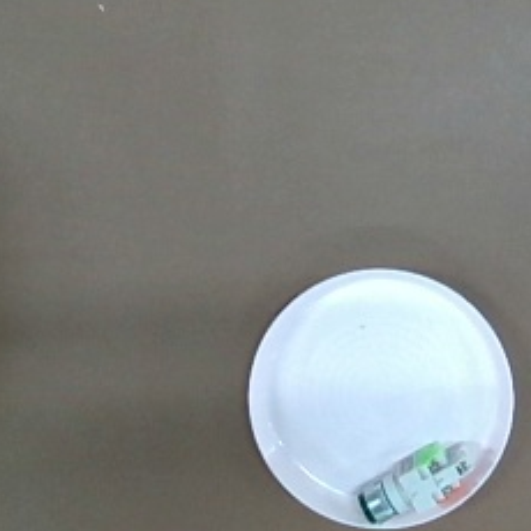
What's the actual width across the pale pink plate?
A. 7.3 in
B. 15.2 in
Answer:
A. 7.3 in
